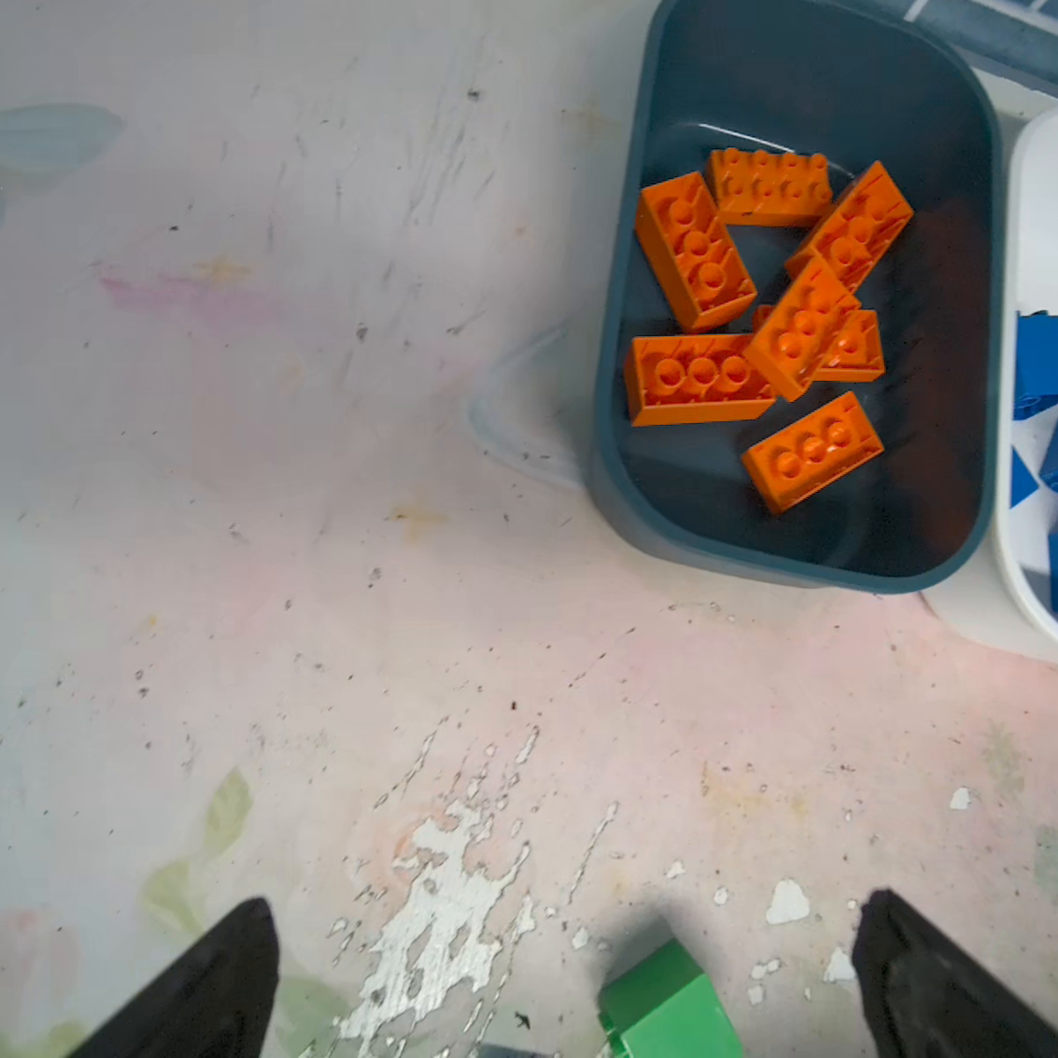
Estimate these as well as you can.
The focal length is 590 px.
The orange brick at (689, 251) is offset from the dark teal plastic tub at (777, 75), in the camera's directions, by 4.5 cm left, 8.5 cm down and 1.1 cm back.
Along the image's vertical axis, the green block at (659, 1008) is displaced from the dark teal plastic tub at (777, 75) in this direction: down.
